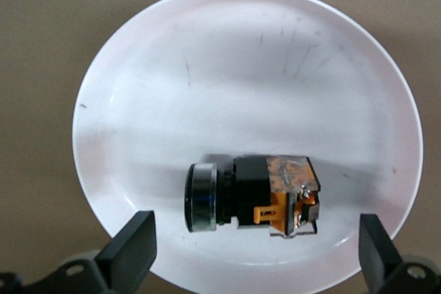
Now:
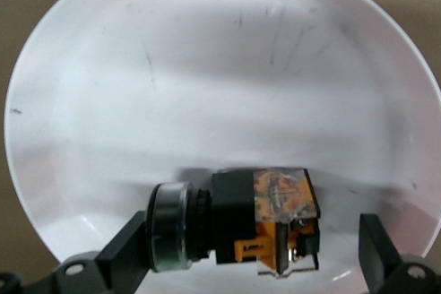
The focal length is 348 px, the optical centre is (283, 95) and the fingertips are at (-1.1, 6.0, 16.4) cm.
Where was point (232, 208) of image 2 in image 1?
[252, 182]
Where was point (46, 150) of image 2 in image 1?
[100, 138]
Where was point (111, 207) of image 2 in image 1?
[148, 186]
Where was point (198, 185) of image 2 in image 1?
[220, 168]
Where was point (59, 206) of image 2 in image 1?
[106, 184]
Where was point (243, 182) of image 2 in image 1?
[259, 164]
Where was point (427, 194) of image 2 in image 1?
[403, 178]
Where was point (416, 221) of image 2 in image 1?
[394, 199]
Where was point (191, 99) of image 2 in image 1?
[219, 99]
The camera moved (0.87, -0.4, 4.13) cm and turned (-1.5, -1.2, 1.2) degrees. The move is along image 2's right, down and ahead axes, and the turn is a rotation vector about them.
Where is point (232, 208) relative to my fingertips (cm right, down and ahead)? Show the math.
In image 1: (252, 182)
Lens distortion: small
Corrected for the turn = (252, 182) rotated by (1.5, 1.2, -1.2) degrees = (261, 173)
Disparity in y = 173 - 208 = -35 px
Pixels from centre = 173 - 95 = 78 px
Depth = (focal length · move down - pixels from centre · move ahead) / disparity = (348 · (-0.4) - 78 · 4.13) / (-35) = (-139.2 - 322.14) / (-35) = -461.34 / (-35) = 13.2 cm
Right of the camera = (x - centre x) · depth / focal length = (232 - 283) · 13.2 / 348 = -1.9 cm
Down from the camera = (y - centre y) · depth / focal length = (208 - 95) · 13.2 / 348 = 4.3 cm
From the fingertips = (right, down, depth) - fingertips = (-1.9, 4.3, 13.2) - (-1.1, 6.0, 16.4) = (-0.8, -1.7, -3.2) cm
If I closed now, would that point be between the fingertips? no
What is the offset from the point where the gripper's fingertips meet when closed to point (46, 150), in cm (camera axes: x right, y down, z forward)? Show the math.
In image 1: (100, 138)
Lens distortion: small
Corrected for the turn = (100, 138) rotated by (1.5, 1.2, -1.2) degrees = (111, 132)
Disparity in x = 111 - 46 = 65 px
Pixels from centre = 111 - 283 = -172 px
Depth = (focal length · move right - pixels from centre · move ahead) / disparity = (348 · 0.87 - (-172) · 4.13) / 65 = (302.76 - (-710.36)) / 65 = 1013.12 / 65 = 15.6 cm
Right of the camera ≈ -10.8 cm
Down from the camera ≈ 2.5 cm
From the fingertips = (right, down, depth) - fingertips = (-10.8, 2.5, 15.6) - (-1.1, 6.0, 16.4) = (-9.7, -3.5, -0.8) cm
If I closed now, would that point be between the fingertips? no
